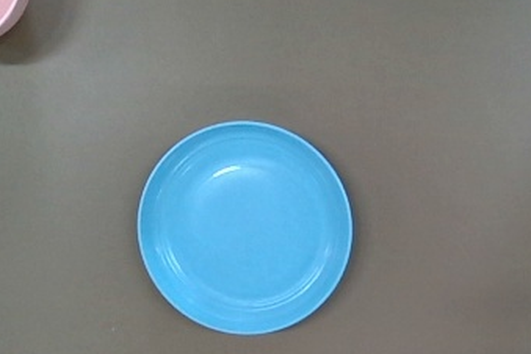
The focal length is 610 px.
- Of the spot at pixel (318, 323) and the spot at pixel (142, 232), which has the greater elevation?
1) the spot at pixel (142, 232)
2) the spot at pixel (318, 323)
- 1)
